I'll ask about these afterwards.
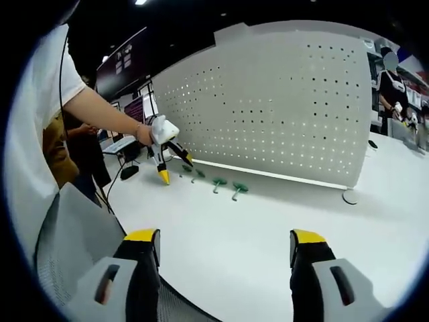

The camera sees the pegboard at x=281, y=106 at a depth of 28.1 cm.
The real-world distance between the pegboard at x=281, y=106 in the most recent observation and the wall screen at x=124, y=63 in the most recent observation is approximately 89.8 cm.
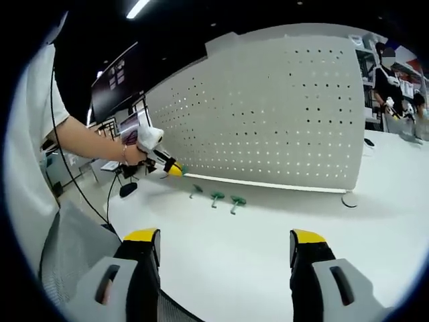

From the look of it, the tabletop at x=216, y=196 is 38.3 cm from the camera.
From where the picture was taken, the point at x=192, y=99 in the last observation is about 38.5 cm away.
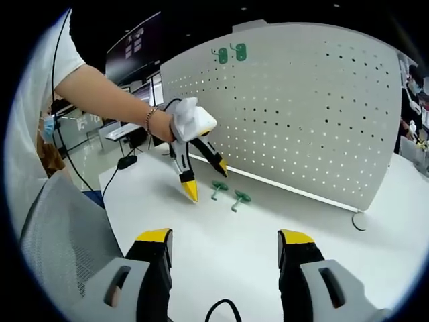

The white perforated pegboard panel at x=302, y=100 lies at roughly 21.7 cm from the camera.
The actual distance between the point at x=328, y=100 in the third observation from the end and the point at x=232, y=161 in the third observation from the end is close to 32.2 cm.
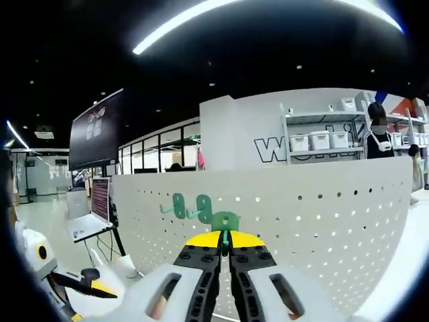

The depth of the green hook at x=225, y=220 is 11.9 cm.
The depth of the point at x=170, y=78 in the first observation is 41.5 cm.
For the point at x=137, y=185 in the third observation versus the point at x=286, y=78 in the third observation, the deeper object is the point at x=137, y=185 in the third observation.
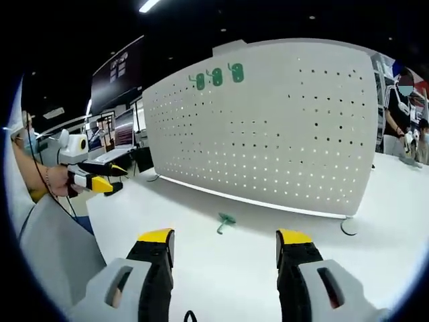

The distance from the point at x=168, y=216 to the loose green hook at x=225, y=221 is 14.8 cm.
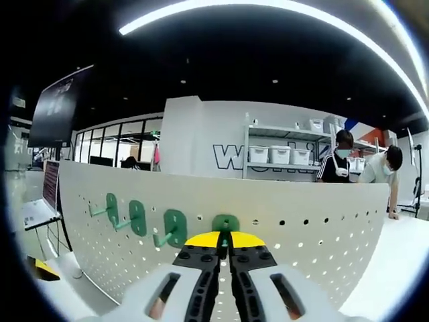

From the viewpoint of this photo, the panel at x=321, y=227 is 11.0 cm away.
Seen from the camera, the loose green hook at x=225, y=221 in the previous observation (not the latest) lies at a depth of 29.8 cm.
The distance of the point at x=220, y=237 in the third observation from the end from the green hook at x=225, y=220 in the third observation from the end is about 2.6 cm.
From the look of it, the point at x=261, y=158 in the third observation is 33.3 cm from the camera.
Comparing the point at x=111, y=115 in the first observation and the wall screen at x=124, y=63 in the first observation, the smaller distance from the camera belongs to the point at x=111, y=115 in the first observation.
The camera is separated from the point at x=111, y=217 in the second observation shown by 37.0 cm.
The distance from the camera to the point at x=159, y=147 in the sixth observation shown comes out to 267.7 cm.
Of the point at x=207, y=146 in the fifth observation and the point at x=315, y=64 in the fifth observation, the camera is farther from the point at x=207, y=146 in the fifth observation.
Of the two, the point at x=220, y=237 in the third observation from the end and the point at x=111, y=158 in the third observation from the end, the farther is the point at x=111, y=158 in the third observation from the end.
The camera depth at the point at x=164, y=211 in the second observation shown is 37.0 cm.
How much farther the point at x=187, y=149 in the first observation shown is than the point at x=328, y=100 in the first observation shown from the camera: 33.0 cm.
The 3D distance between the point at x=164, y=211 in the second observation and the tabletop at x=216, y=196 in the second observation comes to 15.9 cm.
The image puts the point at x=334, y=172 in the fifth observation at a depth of 22.1 cm.
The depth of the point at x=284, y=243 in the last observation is 11.4 cm.
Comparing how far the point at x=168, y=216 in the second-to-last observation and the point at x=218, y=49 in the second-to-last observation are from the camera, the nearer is the point at x=168, y=216 in the second-to-last observation.
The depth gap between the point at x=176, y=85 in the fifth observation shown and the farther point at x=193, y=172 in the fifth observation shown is 8.5 cm.
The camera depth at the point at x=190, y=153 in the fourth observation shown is 389.7 cm.
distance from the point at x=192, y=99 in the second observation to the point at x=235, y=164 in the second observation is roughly 23.1 cm
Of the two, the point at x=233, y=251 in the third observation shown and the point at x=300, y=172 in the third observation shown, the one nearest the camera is the point at x=233, y=251 in the third observation shown.
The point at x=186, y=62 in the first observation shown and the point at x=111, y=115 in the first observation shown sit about 27.8 cm from each other.
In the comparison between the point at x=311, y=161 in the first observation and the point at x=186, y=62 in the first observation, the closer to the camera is the point at x=311, y=161 in the first observation.
